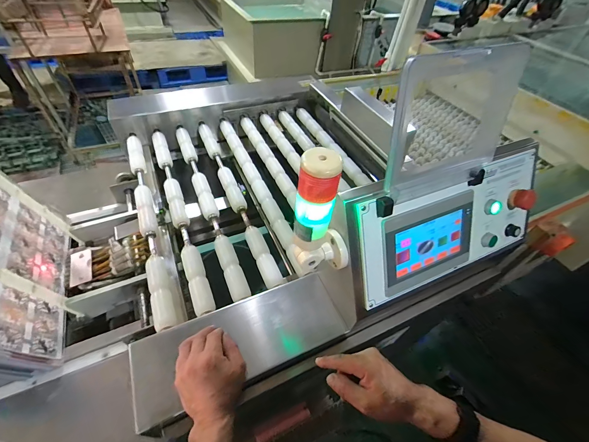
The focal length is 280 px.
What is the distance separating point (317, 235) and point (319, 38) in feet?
8.528

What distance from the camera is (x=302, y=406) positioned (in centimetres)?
108.9

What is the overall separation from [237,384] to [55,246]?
0.793m

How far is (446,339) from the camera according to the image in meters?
1.534

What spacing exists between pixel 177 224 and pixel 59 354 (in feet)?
1.350

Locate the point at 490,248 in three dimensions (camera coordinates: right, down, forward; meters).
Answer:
(0.394, 0.055, 0.563)

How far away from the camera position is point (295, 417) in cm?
107.5

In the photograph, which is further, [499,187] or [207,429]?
[499,187]

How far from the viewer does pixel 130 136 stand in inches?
39.47

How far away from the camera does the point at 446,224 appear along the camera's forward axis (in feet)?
1.624

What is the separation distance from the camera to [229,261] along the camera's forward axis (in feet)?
2.245

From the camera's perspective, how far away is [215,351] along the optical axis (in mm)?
424

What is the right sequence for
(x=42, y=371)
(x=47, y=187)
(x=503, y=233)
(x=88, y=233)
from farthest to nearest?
(x=47, y=187)
(x=88, y=233)
(x=42, y=371)
(x=503, y=233)

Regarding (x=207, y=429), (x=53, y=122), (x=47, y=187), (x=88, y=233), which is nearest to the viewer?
(x=207, y=429)

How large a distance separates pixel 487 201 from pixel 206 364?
56.9 centimetres

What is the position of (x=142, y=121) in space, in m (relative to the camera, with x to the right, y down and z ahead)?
(-0.597, -0.391, 1.100)

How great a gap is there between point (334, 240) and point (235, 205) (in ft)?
1.441

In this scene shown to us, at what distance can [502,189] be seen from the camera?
543 mm

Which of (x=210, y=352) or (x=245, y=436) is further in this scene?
(x=245, y=436)

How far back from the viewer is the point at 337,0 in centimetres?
221.1

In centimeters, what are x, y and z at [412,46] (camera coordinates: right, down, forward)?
(57.2, -84.8, 135.3)

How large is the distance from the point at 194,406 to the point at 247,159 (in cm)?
72.6

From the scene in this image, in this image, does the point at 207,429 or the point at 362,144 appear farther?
the point at 362,144
